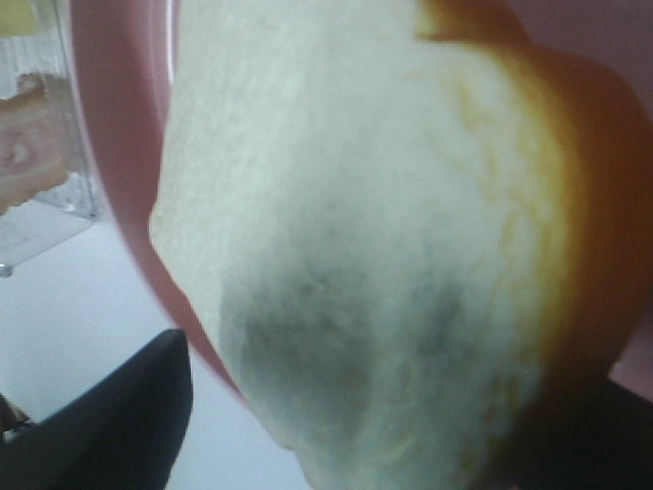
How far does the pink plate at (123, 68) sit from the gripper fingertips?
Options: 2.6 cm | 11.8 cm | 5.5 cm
11.8 cm
